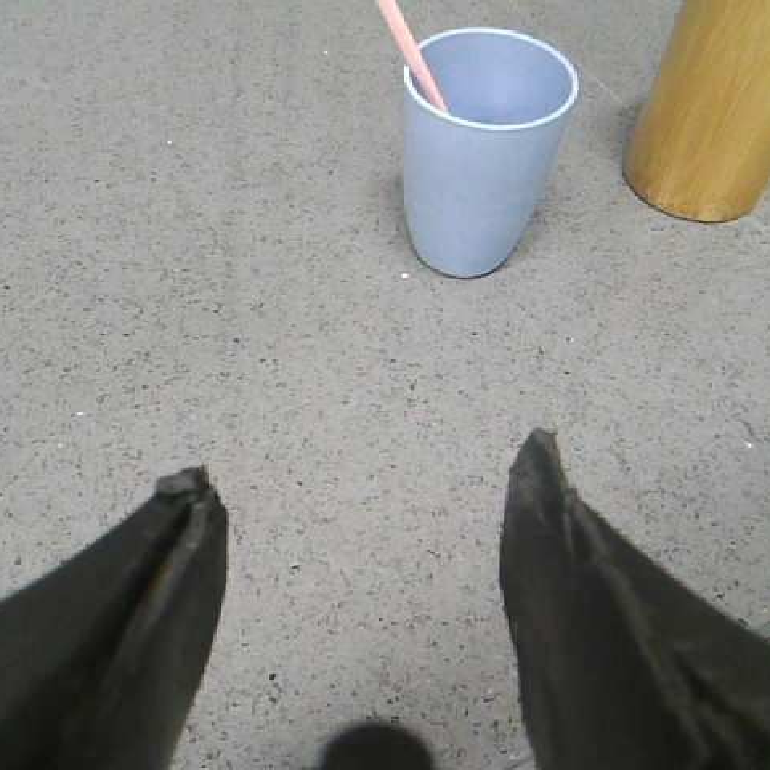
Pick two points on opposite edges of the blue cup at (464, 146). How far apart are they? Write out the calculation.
Real size: about 6.9 cm
Opposite edges: (405, 125), (545, 176)
Apparent size = sqrt((545 - 405)^2 + (176 - 125)^2) = 149 px
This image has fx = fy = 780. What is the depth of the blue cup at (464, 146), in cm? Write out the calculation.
Depth = focal length * real size / apparent size = 780 * 6.9 / 149 = 36.1 cm
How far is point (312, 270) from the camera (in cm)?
42.0
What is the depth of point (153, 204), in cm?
44.7
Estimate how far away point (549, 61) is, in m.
0.368
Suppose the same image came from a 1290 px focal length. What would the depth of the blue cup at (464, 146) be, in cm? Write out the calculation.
Depth = focal length * real size / apparent size = 1290 * 6.9 / 149 = 59.7 cm
